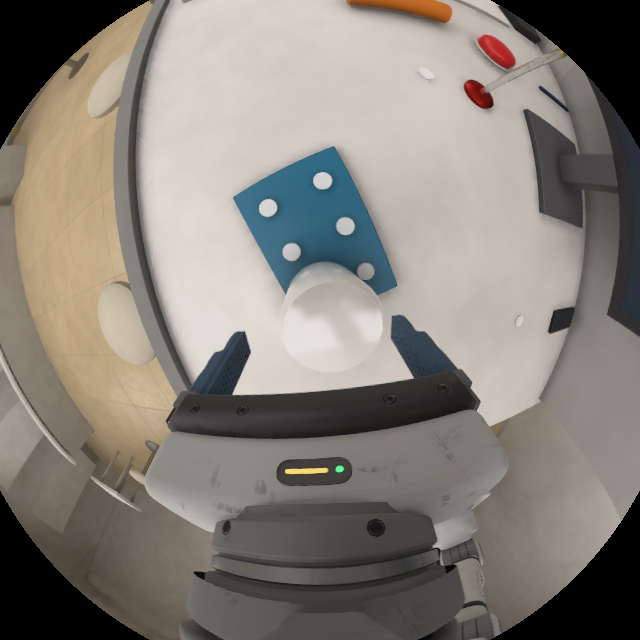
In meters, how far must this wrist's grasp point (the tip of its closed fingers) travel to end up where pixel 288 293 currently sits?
0.059

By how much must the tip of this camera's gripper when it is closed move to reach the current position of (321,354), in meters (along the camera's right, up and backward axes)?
(0.002, -0.021, -0.037)

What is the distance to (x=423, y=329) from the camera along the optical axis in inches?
12.49

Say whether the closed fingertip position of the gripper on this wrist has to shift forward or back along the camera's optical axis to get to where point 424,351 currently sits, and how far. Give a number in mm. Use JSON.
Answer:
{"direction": "back", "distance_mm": 53}

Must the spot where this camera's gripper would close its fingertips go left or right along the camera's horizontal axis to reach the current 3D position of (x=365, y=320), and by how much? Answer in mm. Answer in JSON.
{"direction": "right", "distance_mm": 41}

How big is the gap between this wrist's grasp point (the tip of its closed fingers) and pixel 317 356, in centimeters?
4.4

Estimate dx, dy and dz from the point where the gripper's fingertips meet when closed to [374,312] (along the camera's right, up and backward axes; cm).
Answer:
(4.9, 1.8, -2.4)

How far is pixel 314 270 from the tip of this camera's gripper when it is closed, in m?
0.077

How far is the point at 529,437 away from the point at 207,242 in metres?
2.888

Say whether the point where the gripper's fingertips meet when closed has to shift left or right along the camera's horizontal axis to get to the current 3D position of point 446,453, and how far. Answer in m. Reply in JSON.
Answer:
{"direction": "right", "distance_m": 0.034}

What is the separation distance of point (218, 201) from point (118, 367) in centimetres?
204.4

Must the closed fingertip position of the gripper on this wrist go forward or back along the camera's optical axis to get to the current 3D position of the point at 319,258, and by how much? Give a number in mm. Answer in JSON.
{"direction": "forward", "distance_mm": 98}

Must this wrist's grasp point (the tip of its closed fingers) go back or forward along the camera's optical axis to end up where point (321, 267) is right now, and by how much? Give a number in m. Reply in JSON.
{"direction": "forward", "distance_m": 0.053}

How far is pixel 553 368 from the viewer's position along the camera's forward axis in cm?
38.7

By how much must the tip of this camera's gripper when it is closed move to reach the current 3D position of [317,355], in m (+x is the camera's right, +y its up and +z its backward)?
(-0.001, -0.022, -0.037)

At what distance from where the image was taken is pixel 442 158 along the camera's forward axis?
21.0 centimetres

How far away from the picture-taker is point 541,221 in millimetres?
230

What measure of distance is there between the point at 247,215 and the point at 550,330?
67.4cm

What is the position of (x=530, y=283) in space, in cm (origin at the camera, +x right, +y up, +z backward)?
(41.3, 7.2, -28.2)

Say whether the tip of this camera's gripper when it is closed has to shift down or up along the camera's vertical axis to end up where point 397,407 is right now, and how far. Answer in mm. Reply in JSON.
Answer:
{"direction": "down", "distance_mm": 17}
